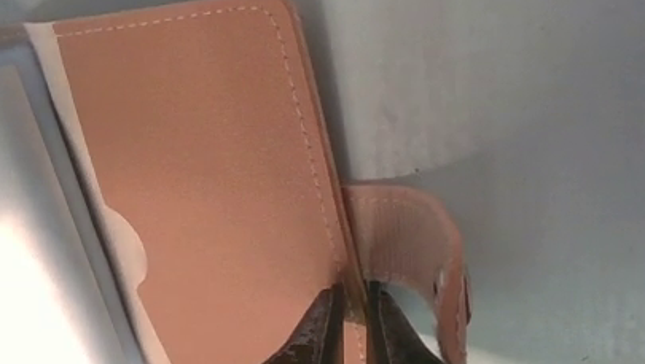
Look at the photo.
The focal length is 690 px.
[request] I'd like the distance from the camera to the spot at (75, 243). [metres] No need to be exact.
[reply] It's 0.17m away.
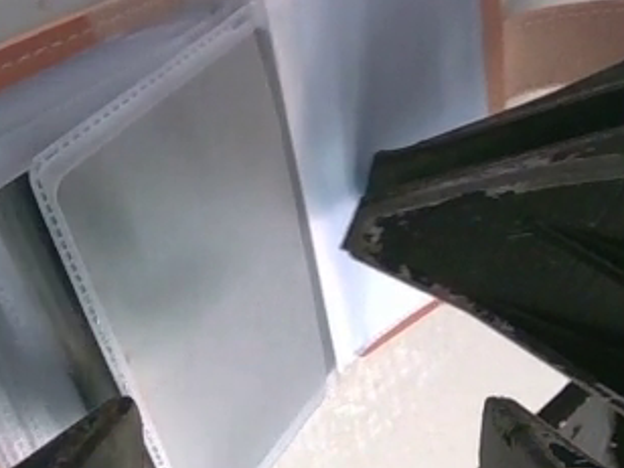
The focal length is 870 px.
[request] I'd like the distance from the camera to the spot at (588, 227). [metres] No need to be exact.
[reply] It's 0.16m away.
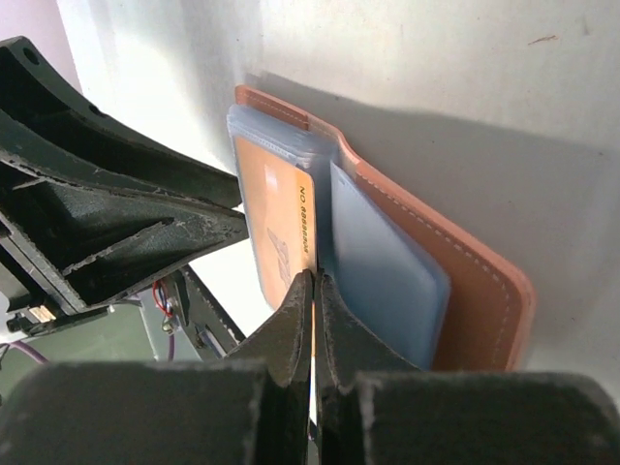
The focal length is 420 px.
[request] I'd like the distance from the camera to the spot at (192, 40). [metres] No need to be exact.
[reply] It's 0.23m away.
